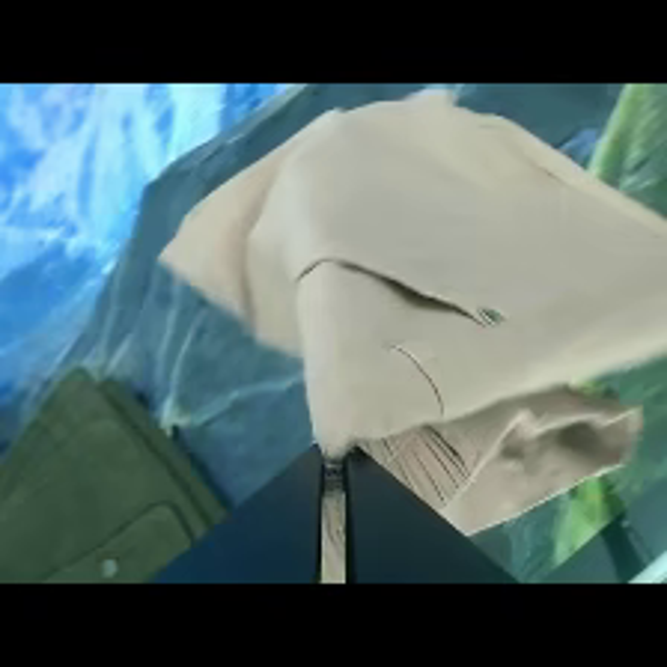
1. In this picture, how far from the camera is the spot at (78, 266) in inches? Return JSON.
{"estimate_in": 25.0}
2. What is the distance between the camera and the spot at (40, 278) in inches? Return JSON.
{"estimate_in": 25.6}
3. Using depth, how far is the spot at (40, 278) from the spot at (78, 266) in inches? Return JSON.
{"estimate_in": 1.8}
